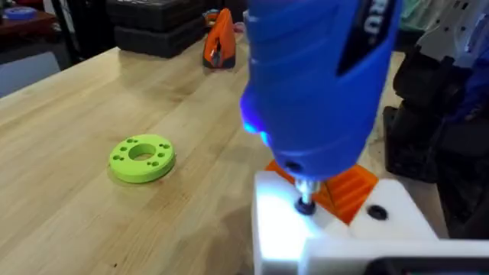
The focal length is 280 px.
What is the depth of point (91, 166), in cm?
39.9
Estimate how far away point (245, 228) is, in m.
0.331
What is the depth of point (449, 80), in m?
0.374
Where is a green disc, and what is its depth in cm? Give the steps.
Pixel: (136, 169)
Endpoints: (110, 166), (173, 151)
Size in pixels = sqrt((173 - 110)^2 + (166 - 151)^2) = 65 px
Actual size: about 8.6 cm
Depth = focal length * actual size / size in pixels = 280 * 8.6 / 65 = 37.0 cm
